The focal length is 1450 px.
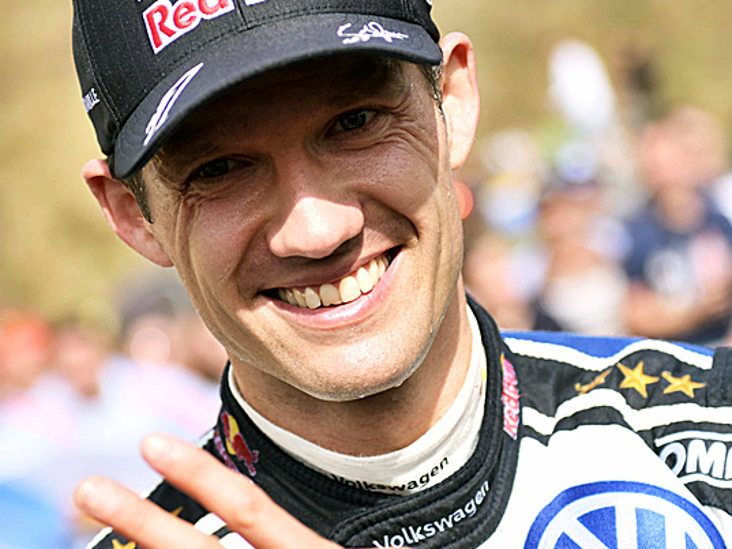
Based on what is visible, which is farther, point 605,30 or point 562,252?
point 605,30

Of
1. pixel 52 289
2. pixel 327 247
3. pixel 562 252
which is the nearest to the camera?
pixel 327 247

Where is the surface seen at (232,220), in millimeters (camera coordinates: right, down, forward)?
(-164, -66, 1775)

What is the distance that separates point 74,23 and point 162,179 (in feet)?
0.85

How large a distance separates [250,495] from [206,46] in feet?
1.94

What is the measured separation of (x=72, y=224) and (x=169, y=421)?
86.3ft

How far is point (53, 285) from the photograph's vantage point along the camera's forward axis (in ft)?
105

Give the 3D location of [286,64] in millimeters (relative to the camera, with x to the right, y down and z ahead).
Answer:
(-91, -240, 1668)

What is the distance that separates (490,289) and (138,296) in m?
2.53

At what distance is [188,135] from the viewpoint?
175 centimetres

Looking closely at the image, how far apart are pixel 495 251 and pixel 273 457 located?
6.19m

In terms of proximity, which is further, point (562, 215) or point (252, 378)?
point (562, 215)

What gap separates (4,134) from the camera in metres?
34.2

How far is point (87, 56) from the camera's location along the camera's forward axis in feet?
6.08

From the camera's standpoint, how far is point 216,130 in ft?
5.72

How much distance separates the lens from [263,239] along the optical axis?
177cm

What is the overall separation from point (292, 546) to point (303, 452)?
0.64 m

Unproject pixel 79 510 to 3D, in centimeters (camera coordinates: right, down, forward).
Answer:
(-28, 23, 139)

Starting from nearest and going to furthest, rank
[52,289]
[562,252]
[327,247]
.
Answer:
1. [327,247]
2. [562,252]
3. [52,289]

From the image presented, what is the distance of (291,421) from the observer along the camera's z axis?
2.01 m

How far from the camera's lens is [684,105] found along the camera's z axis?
9.93 meters

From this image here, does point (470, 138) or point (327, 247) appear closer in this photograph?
point (327, 247)

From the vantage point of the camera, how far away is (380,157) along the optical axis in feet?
5.91
